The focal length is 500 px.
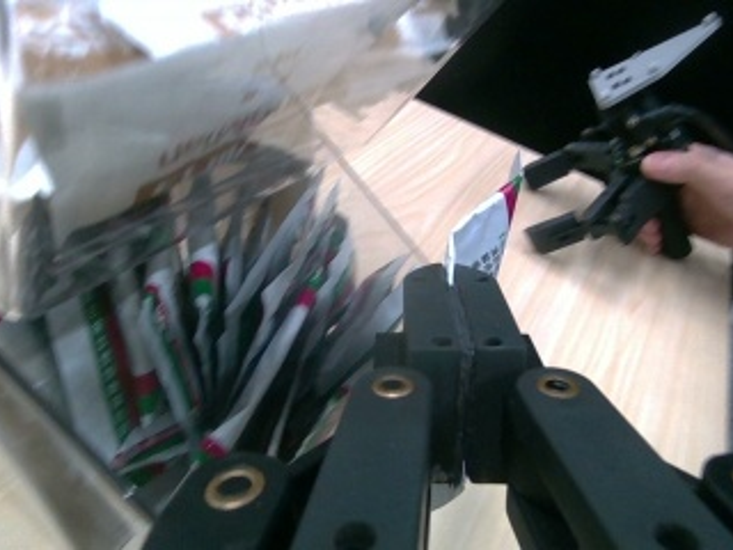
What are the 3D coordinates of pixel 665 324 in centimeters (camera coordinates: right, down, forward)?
(21.1, 3.5, 33.7)

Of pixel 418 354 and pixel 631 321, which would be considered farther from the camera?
pixel 631 321

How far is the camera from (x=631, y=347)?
0.31 m

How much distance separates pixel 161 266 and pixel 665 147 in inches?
13.29

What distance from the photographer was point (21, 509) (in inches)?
7.58

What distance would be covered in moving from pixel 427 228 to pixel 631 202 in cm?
14.4

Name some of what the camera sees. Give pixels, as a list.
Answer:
- sachet (484, 237)

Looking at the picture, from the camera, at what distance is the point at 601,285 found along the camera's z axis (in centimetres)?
35.9

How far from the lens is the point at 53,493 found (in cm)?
16.0

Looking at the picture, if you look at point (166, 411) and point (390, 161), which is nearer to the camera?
point (166, 411)

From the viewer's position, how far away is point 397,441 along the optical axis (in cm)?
6.0

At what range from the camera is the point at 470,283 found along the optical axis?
11.0 cm

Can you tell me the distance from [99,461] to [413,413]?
0.09 metres

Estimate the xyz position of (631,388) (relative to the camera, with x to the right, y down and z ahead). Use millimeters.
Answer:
(159, 68, 287)

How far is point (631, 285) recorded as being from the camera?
36.5cm

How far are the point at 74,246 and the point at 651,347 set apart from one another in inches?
13.16

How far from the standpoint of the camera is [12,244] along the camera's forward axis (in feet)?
0.27

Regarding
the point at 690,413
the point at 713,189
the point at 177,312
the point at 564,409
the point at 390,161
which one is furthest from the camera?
the point at 390,161
